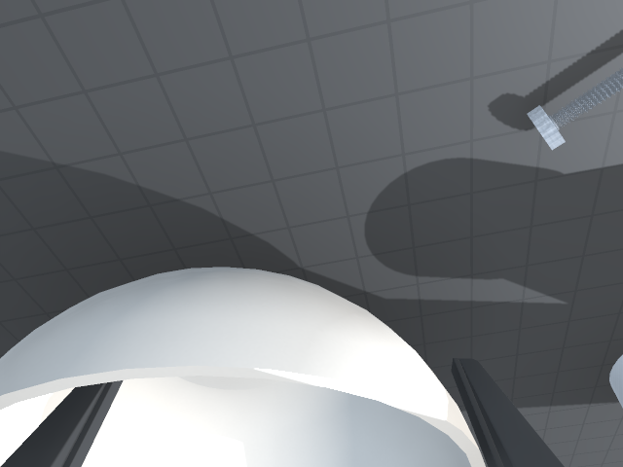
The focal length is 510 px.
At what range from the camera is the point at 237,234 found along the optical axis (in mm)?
134

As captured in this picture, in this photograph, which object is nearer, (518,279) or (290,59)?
(290,59)

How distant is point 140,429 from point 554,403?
158 mm

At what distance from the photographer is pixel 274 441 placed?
18.4cm

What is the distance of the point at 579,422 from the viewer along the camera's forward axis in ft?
0.710

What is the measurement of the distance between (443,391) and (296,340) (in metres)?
0.039

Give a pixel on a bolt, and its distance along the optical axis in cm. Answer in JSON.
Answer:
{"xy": [585, 102], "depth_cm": 10.5}

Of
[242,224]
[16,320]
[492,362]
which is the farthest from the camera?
[492,362]

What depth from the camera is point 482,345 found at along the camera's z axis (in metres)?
0.174

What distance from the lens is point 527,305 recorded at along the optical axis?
159 millimetres

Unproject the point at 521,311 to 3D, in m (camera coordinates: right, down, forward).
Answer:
(0.067, 0.025, 0.162)

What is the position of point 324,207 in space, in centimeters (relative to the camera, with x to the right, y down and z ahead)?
(0.3, -0.7, 12.9)

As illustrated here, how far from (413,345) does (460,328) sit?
0.056ft

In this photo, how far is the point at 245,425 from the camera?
0.185 meters

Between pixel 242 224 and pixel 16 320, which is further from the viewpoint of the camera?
pixel 16 320

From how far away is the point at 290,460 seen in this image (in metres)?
0.182

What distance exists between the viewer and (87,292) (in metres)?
0.147

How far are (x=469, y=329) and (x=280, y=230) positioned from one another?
7.6 cm

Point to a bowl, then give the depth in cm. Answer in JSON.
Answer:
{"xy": [236, 411], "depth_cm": 18.4}
